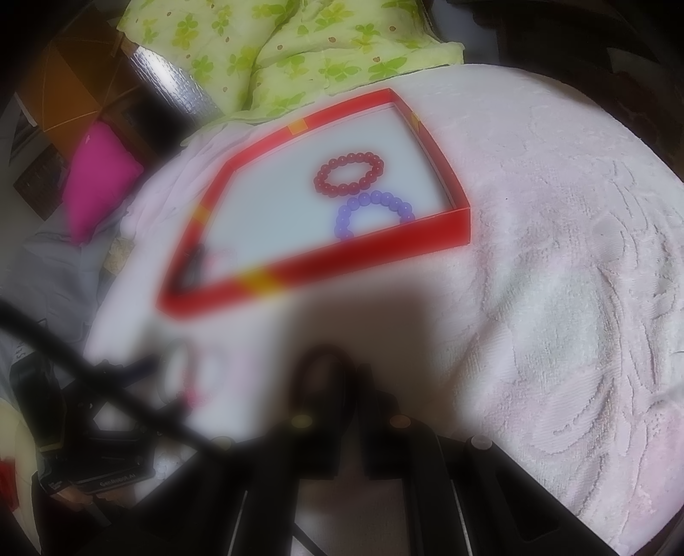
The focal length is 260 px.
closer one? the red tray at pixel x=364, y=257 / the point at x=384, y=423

the point at x=384, y=423

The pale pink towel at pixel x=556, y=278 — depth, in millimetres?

112 mm

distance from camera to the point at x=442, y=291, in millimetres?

138 mm

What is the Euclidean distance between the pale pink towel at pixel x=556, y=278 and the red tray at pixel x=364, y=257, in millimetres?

115 mm

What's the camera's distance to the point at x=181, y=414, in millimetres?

162 mm

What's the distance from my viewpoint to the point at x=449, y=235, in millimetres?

139 mm

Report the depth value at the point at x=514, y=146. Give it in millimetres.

173 mm

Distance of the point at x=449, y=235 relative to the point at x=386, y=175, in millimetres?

94 mm

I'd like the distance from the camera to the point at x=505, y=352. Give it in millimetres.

105 mm

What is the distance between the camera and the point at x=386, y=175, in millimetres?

200 mm

